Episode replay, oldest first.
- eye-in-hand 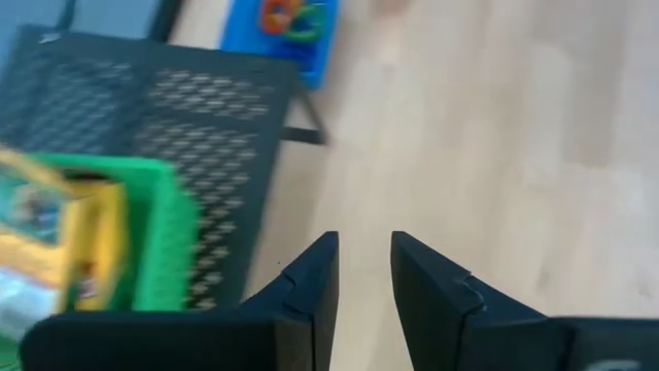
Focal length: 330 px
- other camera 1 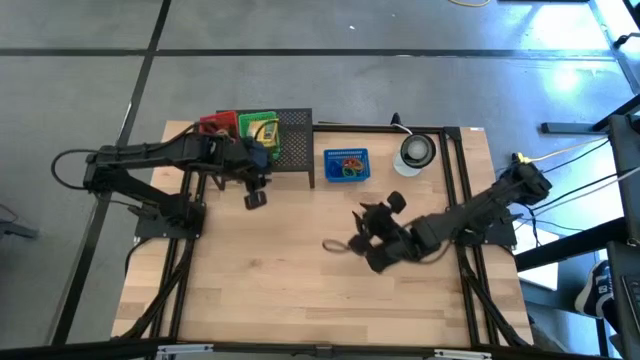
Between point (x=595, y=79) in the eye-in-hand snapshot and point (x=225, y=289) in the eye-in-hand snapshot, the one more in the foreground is point (x=225, y=289) in the eye-in-hand snapshot.
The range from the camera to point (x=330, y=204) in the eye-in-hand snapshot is 359 mm.
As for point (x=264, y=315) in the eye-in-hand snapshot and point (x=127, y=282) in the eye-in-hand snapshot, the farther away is point (x=127, y=282) in the eye-in-hand snapshot.
